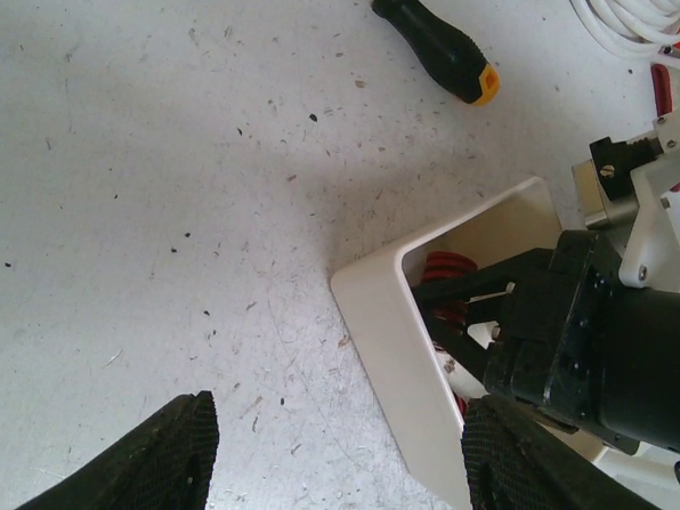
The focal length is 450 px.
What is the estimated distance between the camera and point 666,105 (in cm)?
44.0

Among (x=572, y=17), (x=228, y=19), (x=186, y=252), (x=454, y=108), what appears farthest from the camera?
(x=572, y=17)

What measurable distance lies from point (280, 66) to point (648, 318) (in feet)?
0.678

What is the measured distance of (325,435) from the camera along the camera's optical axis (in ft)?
0.742

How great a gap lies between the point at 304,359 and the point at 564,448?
17.0cm

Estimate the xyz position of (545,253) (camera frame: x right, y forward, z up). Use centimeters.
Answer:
(8.4, 18.0, 0.0)

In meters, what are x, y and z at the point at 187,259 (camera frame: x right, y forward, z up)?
(-0.070, 0.204, -0.002)

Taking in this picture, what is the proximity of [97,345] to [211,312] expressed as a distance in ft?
0.159

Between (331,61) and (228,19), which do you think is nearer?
(228,19)

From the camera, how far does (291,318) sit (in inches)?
8.87

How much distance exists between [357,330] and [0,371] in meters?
0.151

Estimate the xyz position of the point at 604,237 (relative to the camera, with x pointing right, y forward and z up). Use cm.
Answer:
(9.8, 16.4, 0.6)

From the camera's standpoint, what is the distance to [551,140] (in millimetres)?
354

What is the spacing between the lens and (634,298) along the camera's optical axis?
0.529 ft

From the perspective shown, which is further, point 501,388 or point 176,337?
point 176,337

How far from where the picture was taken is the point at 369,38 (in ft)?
0.899

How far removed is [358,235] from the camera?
25.1 centimetres

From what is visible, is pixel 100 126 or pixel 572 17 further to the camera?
pixel 572 17

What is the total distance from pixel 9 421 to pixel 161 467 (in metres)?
0.140

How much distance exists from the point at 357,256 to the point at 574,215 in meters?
0.211

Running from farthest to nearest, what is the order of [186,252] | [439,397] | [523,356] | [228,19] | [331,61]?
[331,61] → [228,19] → [186,252] → [439,397] → [523,356]

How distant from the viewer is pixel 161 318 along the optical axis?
195mm

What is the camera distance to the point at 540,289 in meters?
0.167
